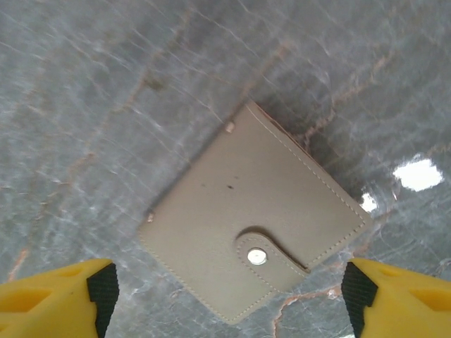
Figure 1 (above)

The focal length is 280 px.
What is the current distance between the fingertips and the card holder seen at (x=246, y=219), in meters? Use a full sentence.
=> Right now, the card holder seen at (x=246, y=219) is 0.049 m from the gripper tips.
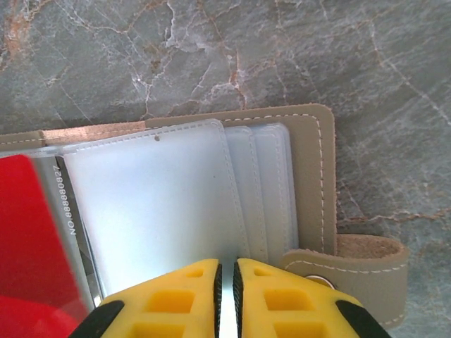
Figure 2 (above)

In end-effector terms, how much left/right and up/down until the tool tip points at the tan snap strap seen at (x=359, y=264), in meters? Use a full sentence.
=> The alignment correction needed for the tan snap strap seen at (x=359, y=264) in the gripper's frame is 0.033 m right and 0.020 m up.
